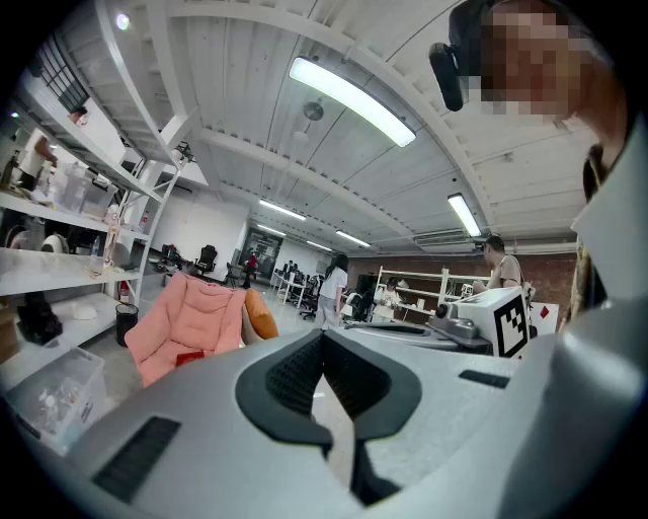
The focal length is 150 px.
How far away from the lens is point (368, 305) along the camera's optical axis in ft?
14.47

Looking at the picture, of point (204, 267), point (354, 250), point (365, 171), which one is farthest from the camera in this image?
point (354, 250)

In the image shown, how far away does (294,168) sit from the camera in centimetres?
235.1

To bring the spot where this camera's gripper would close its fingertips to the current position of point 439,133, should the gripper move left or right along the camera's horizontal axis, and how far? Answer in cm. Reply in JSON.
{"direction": "right", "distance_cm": 110.0}

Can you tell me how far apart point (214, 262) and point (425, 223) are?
6.07 metres

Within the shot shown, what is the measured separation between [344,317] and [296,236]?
3184 millimetres

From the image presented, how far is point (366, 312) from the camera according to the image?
14.293 feet

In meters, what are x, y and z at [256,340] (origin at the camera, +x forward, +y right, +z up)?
(0.922, -0.452, -0.572)

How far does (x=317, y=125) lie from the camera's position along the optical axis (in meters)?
1.56

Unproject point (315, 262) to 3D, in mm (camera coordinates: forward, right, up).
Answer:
(5262, -259, -196)

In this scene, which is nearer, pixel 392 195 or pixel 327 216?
pixel 392 195

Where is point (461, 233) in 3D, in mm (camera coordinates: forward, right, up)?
(2588, 2940, 483)

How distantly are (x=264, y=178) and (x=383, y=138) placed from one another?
8.566 ft

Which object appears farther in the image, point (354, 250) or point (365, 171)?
point (354, 250)

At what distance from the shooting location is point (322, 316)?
243.6 centimetres

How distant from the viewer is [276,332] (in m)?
1.05

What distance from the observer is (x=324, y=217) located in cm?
441.3

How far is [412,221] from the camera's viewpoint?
10.305 feet

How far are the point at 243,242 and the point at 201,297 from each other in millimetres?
4358

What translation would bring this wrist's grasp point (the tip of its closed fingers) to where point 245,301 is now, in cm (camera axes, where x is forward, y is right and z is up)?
(97.4, -60.5, -29.6)

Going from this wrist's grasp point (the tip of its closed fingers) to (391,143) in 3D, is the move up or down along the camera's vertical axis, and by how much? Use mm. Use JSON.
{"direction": "up", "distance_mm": 1437}

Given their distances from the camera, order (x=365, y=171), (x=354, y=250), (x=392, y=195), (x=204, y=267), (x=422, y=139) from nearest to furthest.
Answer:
(x=422, y=139) → (x=365, y=171) → (x=392, y=195) → (x=204, y=267) → (x=354, y=250)

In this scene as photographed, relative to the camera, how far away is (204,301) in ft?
3.23

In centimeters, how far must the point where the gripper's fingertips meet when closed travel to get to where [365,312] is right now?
471.4

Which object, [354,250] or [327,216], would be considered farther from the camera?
[354,250]

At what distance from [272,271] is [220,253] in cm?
185.8

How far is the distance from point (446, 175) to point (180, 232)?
21.477 ft
